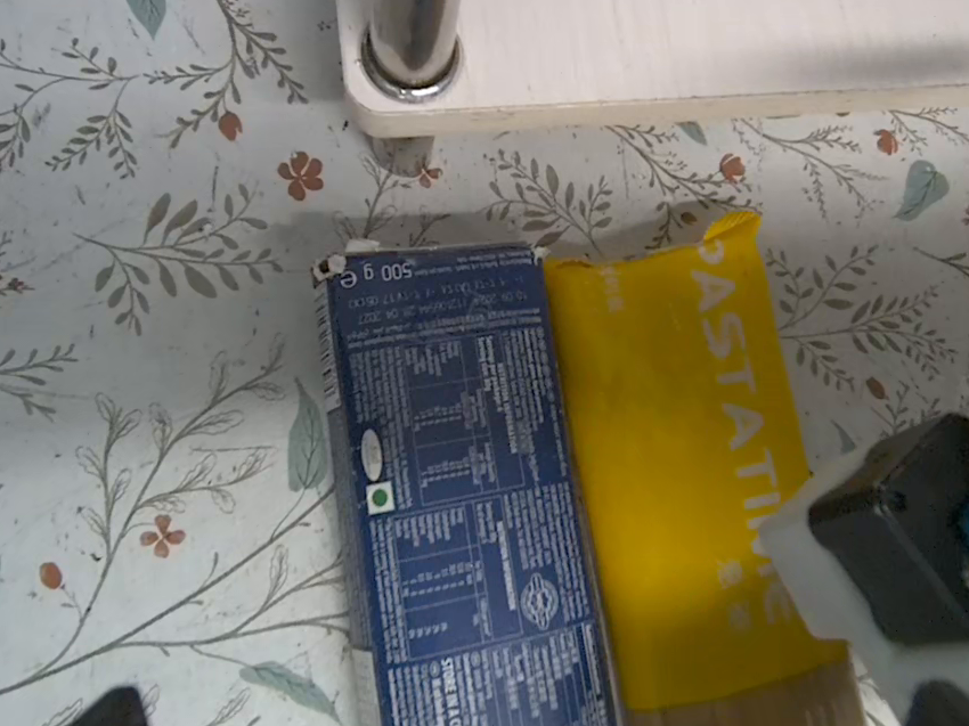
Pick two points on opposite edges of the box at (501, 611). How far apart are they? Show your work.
Physical size ≈ 7.5 cm
Endpoints: (352, 638), (598, 595)
Size in the image = √((598 - 352)² + (638 - 595)²) = 250 px
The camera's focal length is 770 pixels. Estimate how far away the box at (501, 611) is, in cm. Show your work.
Depth = focal length × physical size / size in the image = 770 × 7.5 / 250 = 23.1 cm
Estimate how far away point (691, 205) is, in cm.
31.5
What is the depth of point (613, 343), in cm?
27.0
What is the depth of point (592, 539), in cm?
26.3
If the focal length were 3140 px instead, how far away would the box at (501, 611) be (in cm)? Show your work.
Depth = focal length × physical size / size in the image = 3140 × 7.5 / 250 = 94.2 cm
